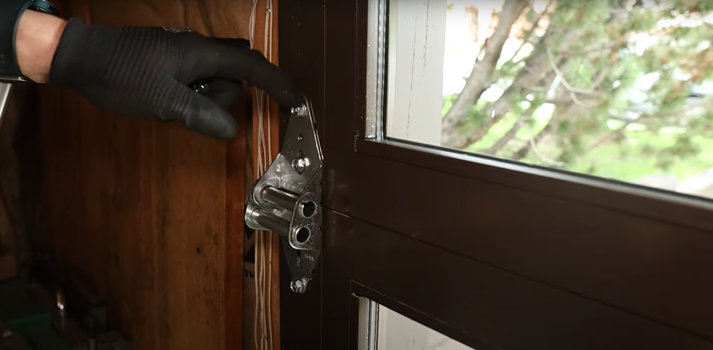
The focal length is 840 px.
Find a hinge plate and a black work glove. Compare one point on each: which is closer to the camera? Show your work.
Hinge plate: at (292, 197), depth ≈ 82.6 cm
Black work glove: at (163, 73), depth ≈ 72.8 cm
Depths: 72.8 < 82.6
Answer: black work glove
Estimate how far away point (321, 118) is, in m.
0.816
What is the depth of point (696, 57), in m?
0.583
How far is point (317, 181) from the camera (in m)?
0.827
